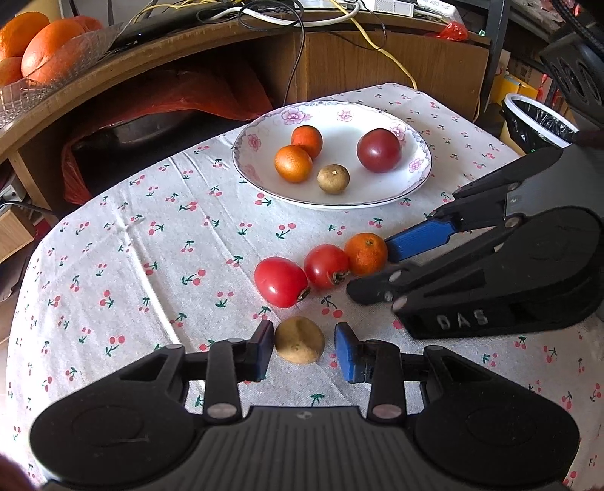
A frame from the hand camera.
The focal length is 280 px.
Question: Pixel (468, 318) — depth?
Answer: The camera is 83 millimeters from pixel (468, 318).

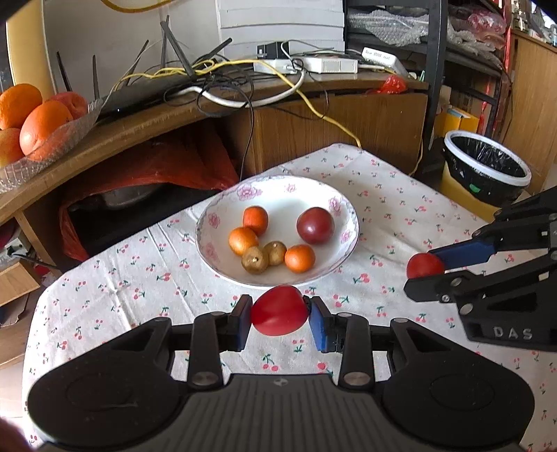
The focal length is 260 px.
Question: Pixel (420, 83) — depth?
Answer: The camera is 458 millimeters from pixel (420, 83).

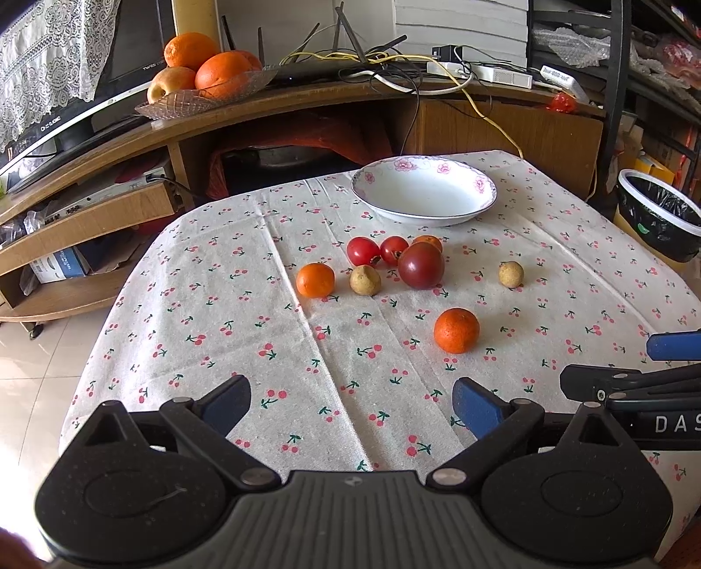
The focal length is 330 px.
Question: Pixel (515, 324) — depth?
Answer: The camera is 251 millimeters from pixel (515, 324).

